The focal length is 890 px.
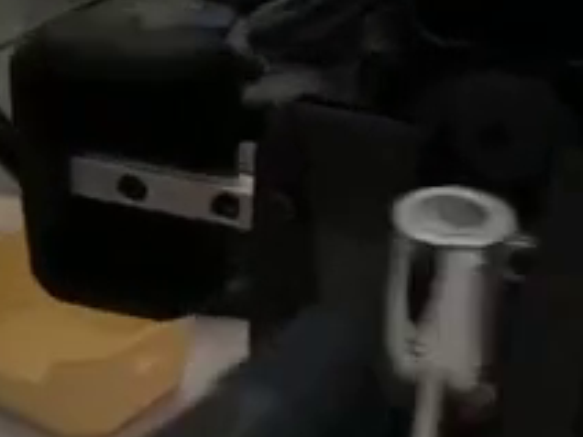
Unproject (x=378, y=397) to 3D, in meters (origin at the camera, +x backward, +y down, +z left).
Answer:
(-0.093, 0.018, -0.009)

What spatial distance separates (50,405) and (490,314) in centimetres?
41.8

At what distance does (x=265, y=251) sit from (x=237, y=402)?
0.282 feet

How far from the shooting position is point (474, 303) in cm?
12.5

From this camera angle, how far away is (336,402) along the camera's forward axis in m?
0.076

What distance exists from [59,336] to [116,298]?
0.417 m

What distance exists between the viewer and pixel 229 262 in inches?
7.23

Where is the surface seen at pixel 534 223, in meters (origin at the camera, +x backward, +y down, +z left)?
(-0.146, 0.001, -0.041)

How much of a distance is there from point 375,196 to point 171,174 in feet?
0.143

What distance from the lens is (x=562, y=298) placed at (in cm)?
13.9

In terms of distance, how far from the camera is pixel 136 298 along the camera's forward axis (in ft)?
0.651

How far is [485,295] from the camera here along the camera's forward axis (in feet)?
0.414

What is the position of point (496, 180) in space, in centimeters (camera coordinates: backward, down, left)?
(-16.0, -0.7, -3.8)

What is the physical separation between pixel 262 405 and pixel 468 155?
0.333 feet

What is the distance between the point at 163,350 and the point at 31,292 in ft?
0.438

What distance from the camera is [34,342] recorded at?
0.593 meters

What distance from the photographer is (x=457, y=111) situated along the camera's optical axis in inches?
6.73

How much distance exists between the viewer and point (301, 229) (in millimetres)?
158
